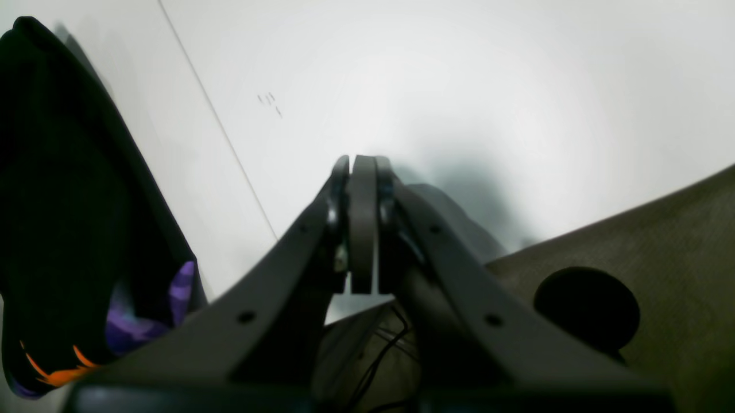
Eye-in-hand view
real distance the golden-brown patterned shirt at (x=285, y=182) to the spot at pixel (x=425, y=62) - no golden-brown patterned shirt visible
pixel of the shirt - (x=69, y=201)
